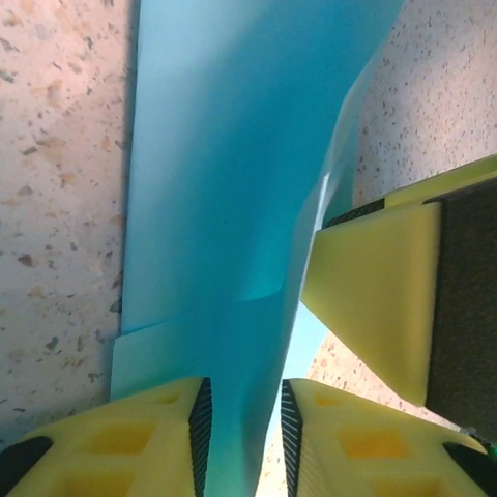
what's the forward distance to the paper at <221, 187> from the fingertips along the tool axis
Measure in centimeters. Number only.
2.8
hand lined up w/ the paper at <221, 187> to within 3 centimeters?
No.
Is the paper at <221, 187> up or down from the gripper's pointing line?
up
